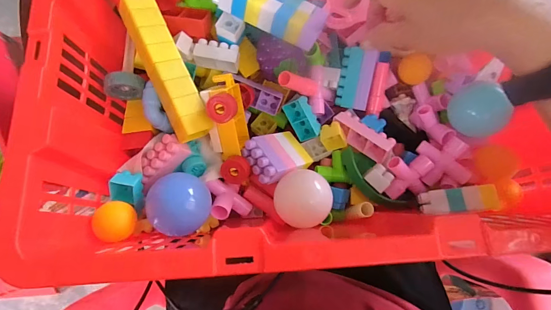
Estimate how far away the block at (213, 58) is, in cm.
34.1
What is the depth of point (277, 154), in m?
0.322
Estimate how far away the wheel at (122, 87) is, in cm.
31.3
